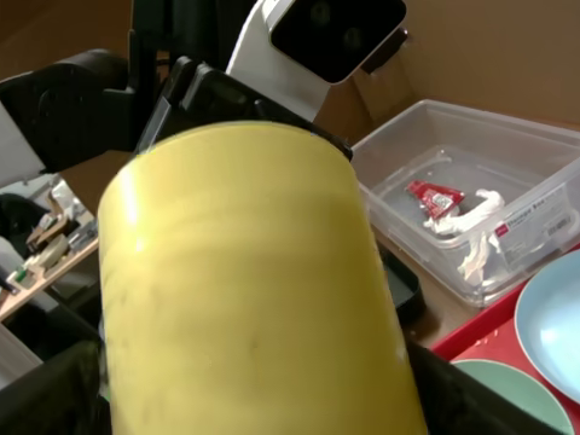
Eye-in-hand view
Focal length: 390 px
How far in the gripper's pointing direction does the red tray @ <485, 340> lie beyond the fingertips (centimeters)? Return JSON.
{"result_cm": 23.7}
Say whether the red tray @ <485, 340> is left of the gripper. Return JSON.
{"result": false}
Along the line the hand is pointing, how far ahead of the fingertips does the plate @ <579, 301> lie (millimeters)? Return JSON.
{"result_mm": 230}
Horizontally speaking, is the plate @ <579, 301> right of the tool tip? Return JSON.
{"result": true}
